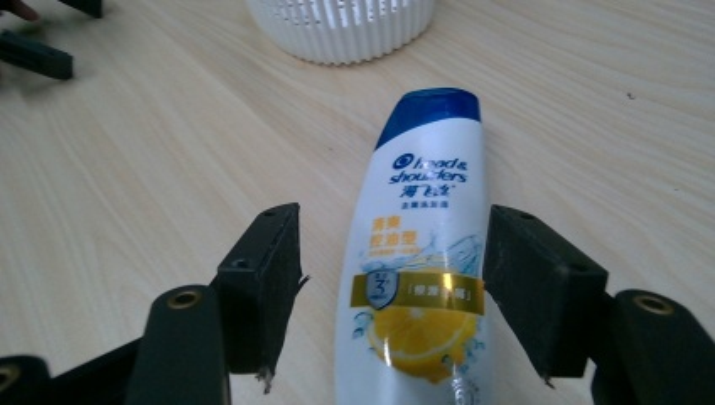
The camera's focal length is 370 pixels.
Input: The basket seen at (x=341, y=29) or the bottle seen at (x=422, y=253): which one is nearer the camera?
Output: The bottle.
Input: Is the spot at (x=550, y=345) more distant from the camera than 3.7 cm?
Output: Yes.
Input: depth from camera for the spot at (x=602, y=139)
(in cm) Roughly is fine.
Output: 19 cm.
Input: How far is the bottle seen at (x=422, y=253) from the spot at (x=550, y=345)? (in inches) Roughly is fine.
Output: 3 in.
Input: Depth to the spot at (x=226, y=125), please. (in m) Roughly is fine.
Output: 0.24 m.
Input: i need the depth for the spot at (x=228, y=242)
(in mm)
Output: 196 mm.
